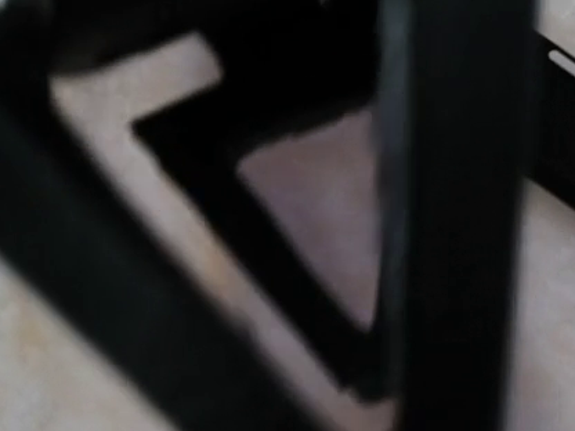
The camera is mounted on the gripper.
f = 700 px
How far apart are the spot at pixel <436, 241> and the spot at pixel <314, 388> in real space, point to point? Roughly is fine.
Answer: 14 centimetres
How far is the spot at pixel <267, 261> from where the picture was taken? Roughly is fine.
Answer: 15 centimetres
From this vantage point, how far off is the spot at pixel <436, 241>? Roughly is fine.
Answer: 5 centimetres
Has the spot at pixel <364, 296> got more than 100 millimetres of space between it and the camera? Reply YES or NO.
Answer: YES
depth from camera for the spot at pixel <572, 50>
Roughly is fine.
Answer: 32 centimetres
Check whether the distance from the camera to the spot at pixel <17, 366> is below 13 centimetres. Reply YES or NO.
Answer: NO
